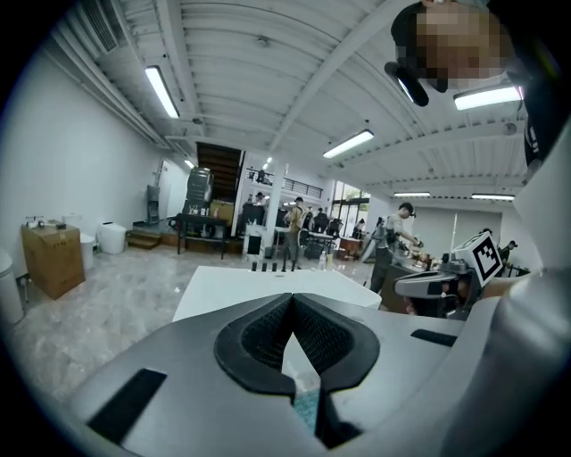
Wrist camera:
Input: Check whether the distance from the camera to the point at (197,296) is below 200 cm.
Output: yes
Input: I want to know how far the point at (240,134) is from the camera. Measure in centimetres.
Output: Approximately 276.5 cm.
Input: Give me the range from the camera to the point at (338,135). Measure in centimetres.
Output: Somewhere near 231.7 cm.
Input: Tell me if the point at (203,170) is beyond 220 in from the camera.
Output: no
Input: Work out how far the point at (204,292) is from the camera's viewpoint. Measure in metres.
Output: It's roughly 0.738 m from the lens.
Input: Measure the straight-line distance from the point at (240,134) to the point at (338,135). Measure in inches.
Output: About 88.4 in, straight-line.
